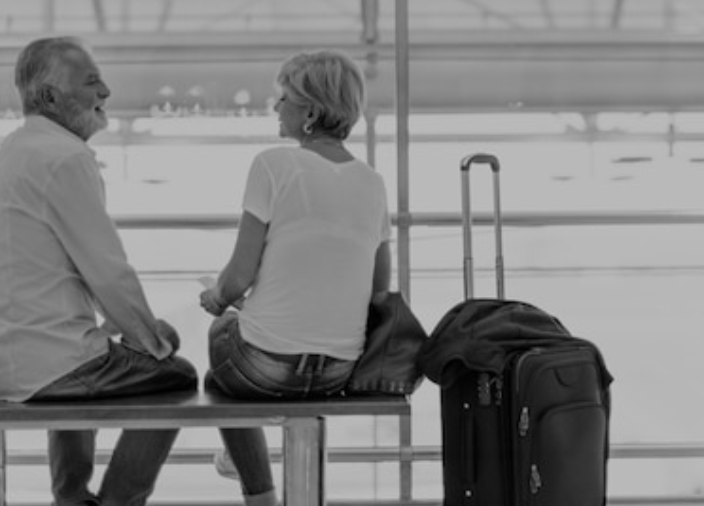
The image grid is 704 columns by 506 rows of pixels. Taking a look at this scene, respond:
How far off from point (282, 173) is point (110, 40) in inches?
169

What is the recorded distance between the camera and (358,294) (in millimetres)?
8059

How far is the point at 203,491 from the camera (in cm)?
1133

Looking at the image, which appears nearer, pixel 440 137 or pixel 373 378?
pixel 373 378

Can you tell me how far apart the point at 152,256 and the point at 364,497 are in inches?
49.2

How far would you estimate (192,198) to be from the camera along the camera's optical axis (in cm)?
1148

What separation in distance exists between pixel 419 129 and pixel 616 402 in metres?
1.38

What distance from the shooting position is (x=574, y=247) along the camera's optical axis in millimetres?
11973

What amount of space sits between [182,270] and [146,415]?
12.9ft

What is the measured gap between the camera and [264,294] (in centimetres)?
800

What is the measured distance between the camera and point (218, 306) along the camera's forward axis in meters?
8.08

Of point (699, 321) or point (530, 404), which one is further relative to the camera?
point (699, 321)

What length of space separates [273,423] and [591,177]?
434 centimetres

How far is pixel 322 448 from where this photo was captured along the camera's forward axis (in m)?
8.04

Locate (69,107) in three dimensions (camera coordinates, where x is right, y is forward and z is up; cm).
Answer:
(-62, 814, 32)

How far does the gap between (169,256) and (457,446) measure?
3.56 metres

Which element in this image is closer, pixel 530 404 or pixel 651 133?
pixel 530 404

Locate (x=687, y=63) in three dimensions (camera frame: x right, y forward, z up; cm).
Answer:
(112, 1234, 63)

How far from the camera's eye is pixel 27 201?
789 centimetres

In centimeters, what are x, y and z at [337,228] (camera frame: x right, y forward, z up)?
(-3, 802, 5)

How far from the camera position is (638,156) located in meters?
12.2
